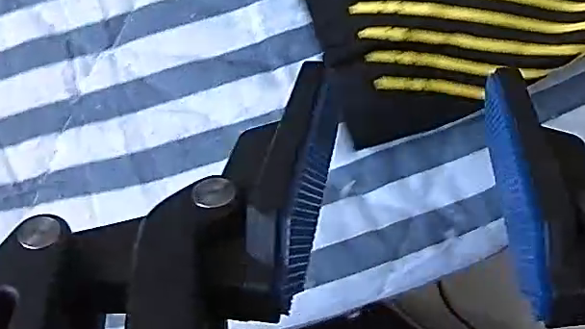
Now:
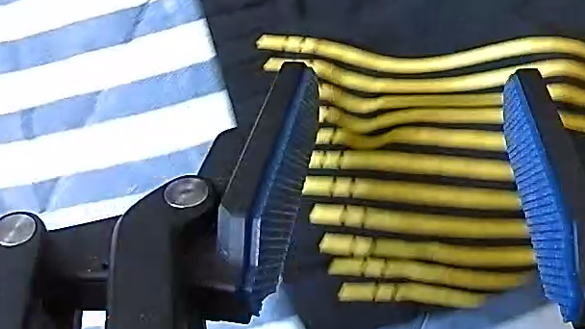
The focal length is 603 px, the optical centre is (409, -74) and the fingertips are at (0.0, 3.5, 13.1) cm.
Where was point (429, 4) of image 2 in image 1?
out of view
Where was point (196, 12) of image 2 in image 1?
out of view
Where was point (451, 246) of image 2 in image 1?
[476, 36]
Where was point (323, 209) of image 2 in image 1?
[363, 4]
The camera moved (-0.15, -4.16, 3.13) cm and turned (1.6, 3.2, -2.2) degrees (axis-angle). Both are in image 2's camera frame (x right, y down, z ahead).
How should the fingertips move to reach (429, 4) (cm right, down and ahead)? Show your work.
In image 1: out of view, so can't triangulate
Depth ≈ 16.7 cm
Right of the camera = (x − centre x) × depth ÷ focal length = (429 − 409) × 16.7 ÷ 603 = 0.6 cm
Down from the camera = (y − centre y) × depth ÷ focal length = (4 − (-74)) × 16.7 ÷ 603 = 2.2 cm
Offset = (right, down, depth) − fingertips = (0.6, 2.2, 16.7) − (0.0, 3.5, 13.1) = (0.6, -1.3, 3.6) cm
Between the fingers? no
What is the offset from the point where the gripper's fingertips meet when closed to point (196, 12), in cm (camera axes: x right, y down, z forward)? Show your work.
In image 1: out of view, so can't triangulate
Depth ≈ 16.3 cm
Right of the camera ≈ -6.1 cm
Down from the camera ≈ 2.5 cm
Offset = (right, down, depth) − fingertips = (-6.1, 2.5, 16.3) − (0.0, 3.5, 13.1) = (-6.1, -1.0, 3.2) cm
Between the fingers? no
